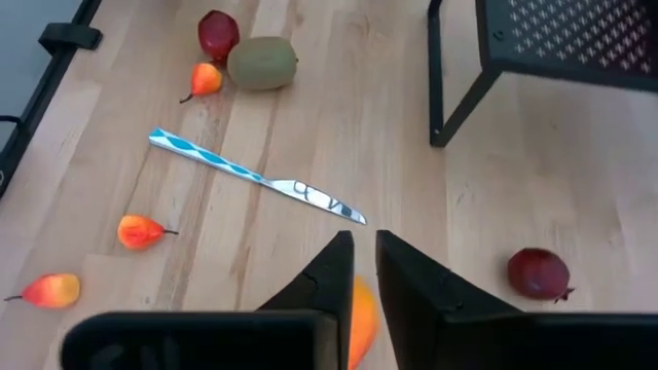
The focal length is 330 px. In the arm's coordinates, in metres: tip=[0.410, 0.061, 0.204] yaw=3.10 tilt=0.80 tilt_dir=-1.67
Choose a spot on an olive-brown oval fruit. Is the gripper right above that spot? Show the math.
Olive-brown oval fruit: pixel (261, 66)
Where the gripper would land: (330, 305)
Error right in the picture ≈ -0.073 m
Error up in the picture ≈ 0.224 m
Picture right, in the arm's axes = (cos(yaw), sin(yaw)) = (cos(3.10), sin(3.10)) = (-0.999, 0.042)
Picture up, in the arm's axes = (-sin(yaw), cos(yaw)) = (-0.042, -0.999)
Move = error right * picture right + error up * picture up = -0.073 * (-0.999, 0.042) + 0.224 * (-0.042, -0.999) = (0.064, -0.227) m
Target = tip + move = (0.410, 0.061) + (0.064, -0.227) = (0.474, -0.166) m
Distance to move = sqrt(0.064^2 + (-0.227)^2) = 0.236 m
Lined up (within 0.02 m)? 0.236 >= 0.02, so no
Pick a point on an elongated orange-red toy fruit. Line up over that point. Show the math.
Elongated orange-red toy fruit: pixel (51, 292)
Where the gripper would land: (330, 305)
Error right in the picture ≈ -0.218 m
Error up in the picture ≈ 0.005 m
Picture right, in the arm's axes = (cos(yaw), sin(yaw)) = (cos(3.10), sin(3.10)) = (-0.999, 0.042)
Picture up, in the arm's axes = (-sin(yaw), cos(yaw)) = (-0.042, -0.999)
Move = error right * picture right + error up * picture up = -0.218 * (-0.999, 0.042) + 0.005 * (-0.042, -0.999) = (0.218, -0.014) m
Target = tip + move = (0.410, 0.061) + (0.218, -0.014) = (0.628, 0.047) m
Distance to move = sqrt(0.218^2 + (-0.014)^2) = 0.218 m
Lined up to begin with (within 0.02 m)? 0.218 >= 0.02, so no
